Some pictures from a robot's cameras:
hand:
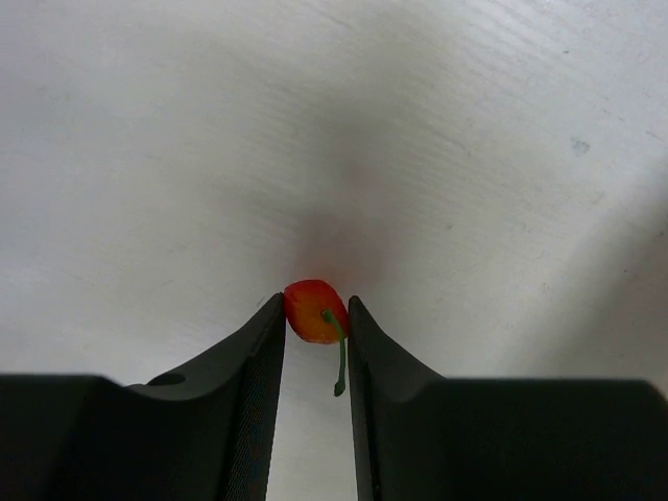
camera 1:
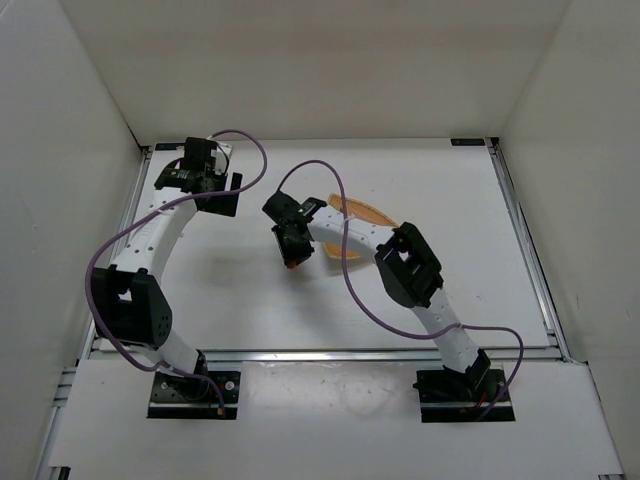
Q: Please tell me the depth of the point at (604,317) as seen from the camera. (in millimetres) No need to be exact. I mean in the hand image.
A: It's roughly 142 millimeters from the lens.
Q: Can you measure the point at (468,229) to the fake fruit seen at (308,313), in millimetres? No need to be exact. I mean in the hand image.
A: approx 59 millimeters
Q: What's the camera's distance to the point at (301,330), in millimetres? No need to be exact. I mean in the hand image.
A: About 138 millimeters from the camera.
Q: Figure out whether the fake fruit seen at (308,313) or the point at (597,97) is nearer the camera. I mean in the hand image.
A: The point at (597,97) is nearer.
